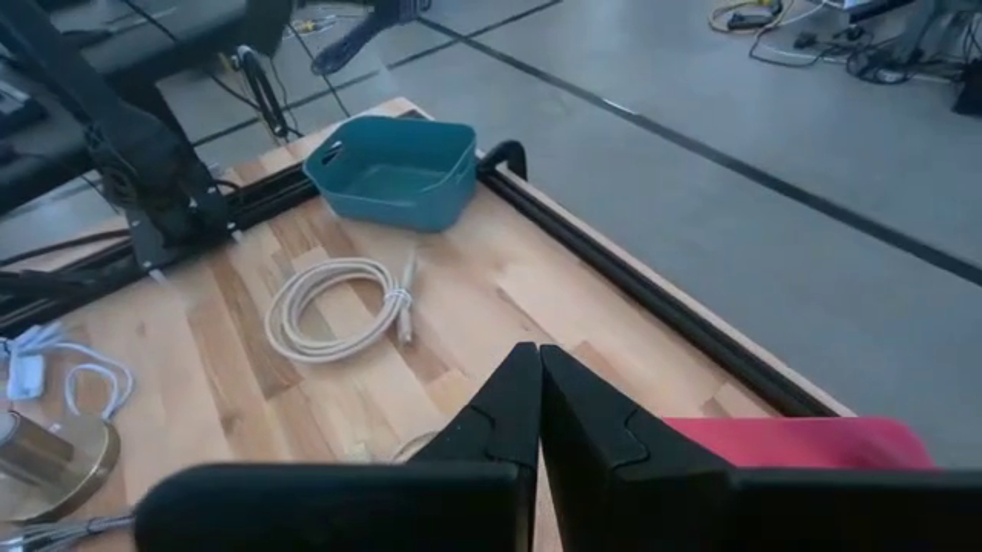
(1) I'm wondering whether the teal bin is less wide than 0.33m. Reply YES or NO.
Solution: YES
